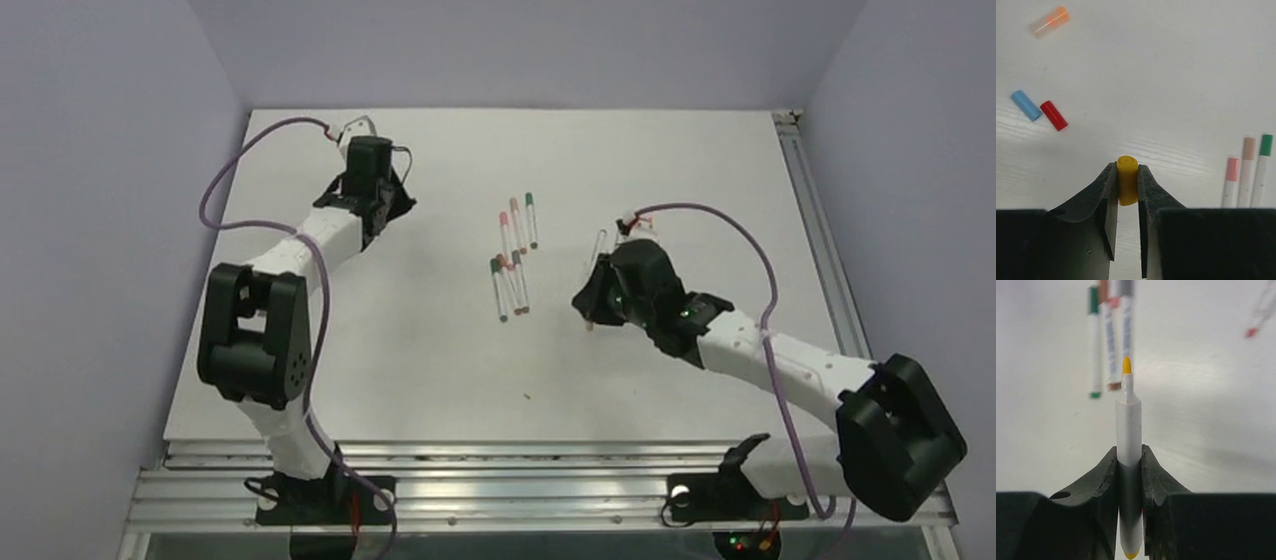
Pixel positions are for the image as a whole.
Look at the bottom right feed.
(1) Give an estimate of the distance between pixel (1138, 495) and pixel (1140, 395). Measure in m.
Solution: approx. 0.139 meters
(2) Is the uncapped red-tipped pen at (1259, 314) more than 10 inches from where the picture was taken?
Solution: no
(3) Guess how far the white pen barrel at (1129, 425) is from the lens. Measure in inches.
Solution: approx. 4.3 inches
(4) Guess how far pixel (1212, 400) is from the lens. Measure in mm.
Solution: approx. 205 millimeters
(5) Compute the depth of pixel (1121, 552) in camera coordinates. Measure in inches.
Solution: approx. 10.4 inches
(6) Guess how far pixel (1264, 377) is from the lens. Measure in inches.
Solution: approx. 7.2 inches
